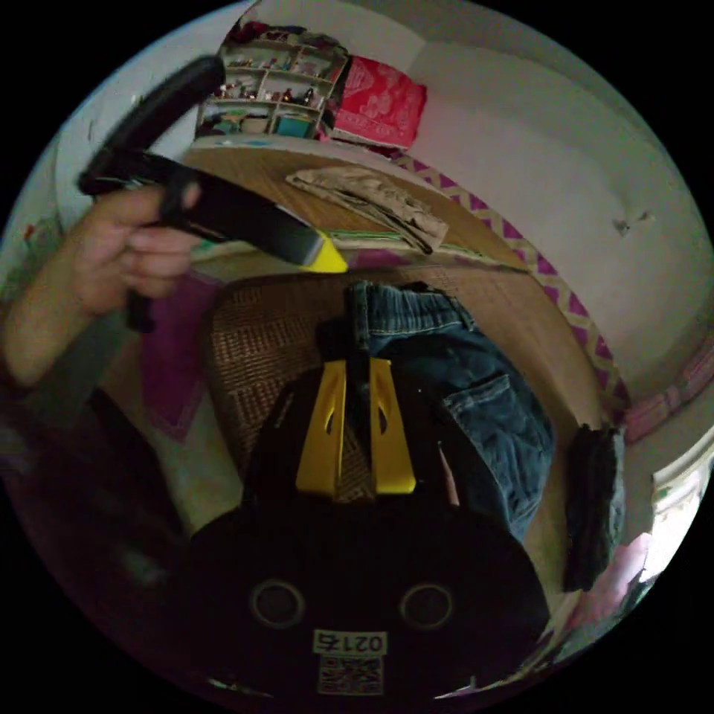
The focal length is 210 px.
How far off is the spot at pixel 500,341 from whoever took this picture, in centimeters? 44
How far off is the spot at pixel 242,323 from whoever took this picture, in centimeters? 22
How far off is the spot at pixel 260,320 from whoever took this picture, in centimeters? 23
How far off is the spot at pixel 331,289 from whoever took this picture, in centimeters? 30
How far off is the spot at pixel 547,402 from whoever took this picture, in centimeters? 41
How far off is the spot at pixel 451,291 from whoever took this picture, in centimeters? 45
